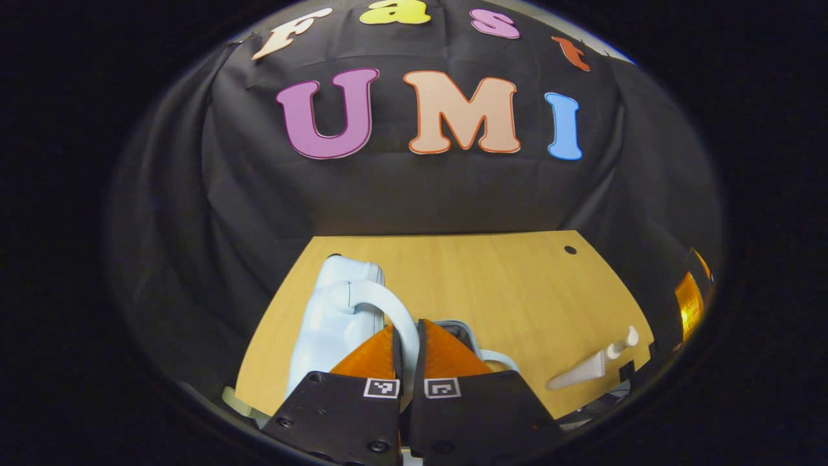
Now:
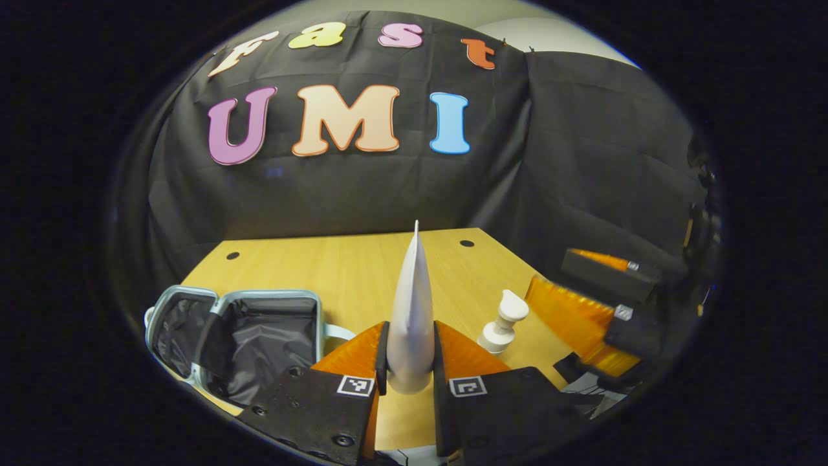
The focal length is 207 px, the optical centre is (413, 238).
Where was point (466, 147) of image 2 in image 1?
[579, 154]
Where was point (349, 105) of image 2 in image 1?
[468, 97]
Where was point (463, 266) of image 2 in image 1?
[571, 277]
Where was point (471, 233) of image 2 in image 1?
[572, 238]
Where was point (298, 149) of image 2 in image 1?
[416, 145]
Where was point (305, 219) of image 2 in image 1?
[416, 218]
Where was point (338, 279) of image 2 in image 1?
[469, 291]
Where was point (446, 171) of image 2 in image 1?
[560, 177]
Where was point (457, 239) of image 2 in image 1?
[561, 244]
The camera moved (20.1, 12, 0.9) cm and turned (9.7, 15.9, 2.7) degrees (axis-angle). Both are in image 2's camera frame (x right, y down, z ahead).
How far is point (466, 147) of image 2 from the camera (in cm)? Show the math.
Same point in image 1: (579, 154)
Lens distortion: too large to triangulate
Depth ≈ 68.8 cm
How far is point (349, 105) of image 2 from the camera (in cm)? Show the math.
Same point in image 1: (468, 97)
Lens distortion: too large to triangulate
Depth ≈ 50.2 cm
